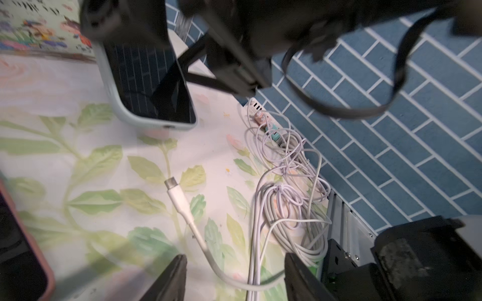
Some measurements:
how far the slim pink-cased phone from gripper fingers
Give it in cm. 12 centimetres
